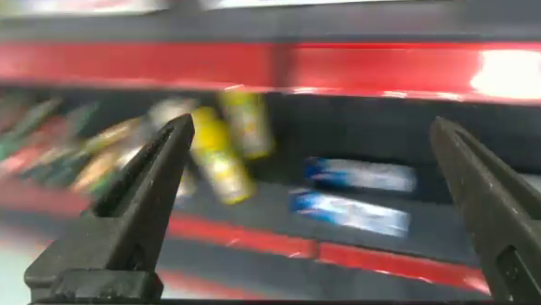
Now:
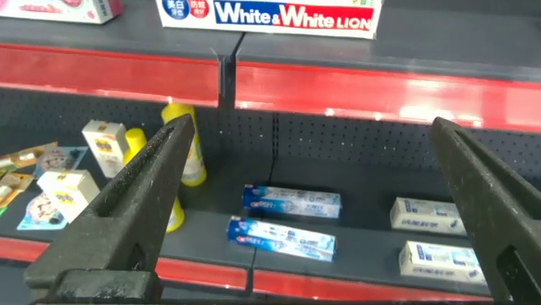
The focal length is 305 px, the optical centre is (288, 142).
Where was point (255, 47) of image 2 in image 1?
[308, 25]
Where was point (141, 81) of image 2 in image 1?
[191, 71]
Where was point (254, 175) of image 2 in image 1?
[317, 145]
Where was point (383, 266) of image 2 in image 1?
[459, 244]
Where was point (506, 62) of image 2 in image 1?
out of view
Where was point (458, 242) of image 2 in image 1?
out of view
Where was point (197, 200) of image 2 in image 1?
[261, 171]
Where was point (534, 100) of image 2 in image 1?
out of view
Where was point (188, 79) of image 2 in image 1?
[238, 67]
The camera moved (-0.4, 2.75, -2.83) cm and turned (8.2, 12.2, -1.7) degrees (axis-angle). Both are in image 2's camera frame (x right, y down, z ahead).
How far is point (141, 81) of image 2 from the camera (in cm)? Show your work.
Match in image 1: (191, 71)
Lens distortion: small
Corrected for the turn = (191, 71) rotated by (-8.2, -12.2, 1.7) degrees = (118, 107)
Disparity in y = 107 - 81 = 26 px
Pixels from centre = 107 - 142 = -35 px
Depth = (focal length * move down - pixels from centre * move ahead) / disparity = (305 * 2.75 - (-35) * (-2.83)) / 26 = (838.75 - 99.05) / 26 = 739.7 / 26 = 28.5 cm
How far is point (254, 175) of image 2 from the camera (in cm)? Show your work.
Match in image 1: (317, 145)
Lens distortion: small
Corrected for the turn = (317, 145) rotated by (-8.2, -12.2, 1.7) degrees = (251, 189)
Disparity in y = 189 - 175 = 14 px
Pixels from centre = 189 - 142 = 47 px
Depth = (focal length * move down - pixels from centre * move ahead) / disparity = (305 * 2.75 - 47 * (-2.83)) / 14 = (838.75 - (-133.01)) / 14 = 971.76 / 14 = 69.4 cm
